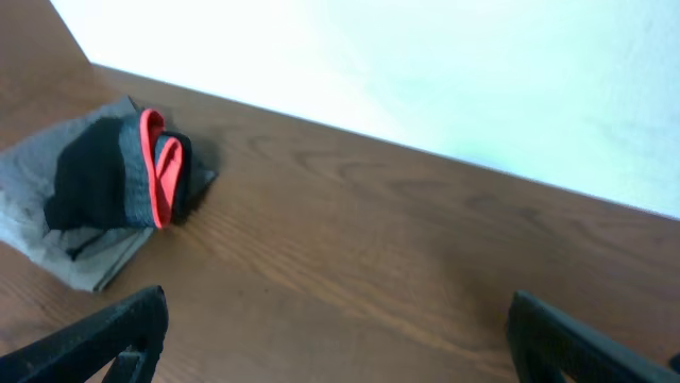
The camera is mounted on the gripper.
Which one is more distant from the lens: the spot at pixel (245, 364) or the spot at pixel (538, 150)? The spot at pixel (538, 150)
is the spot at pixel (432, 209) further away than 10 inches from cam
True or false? True
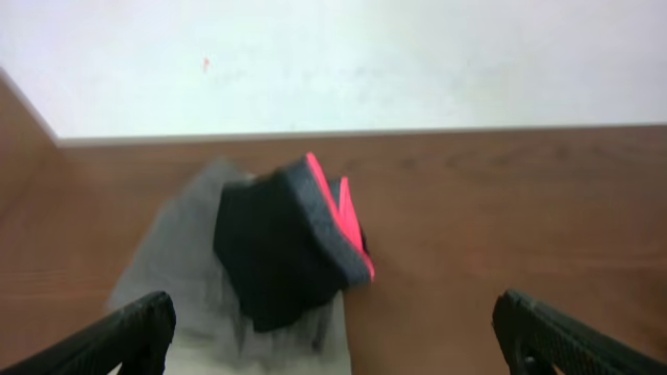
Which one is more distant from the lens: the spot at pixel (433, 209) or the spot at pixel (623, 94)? The spot at pixel (623, 94)
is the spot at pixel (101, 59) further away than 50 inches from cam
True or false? False
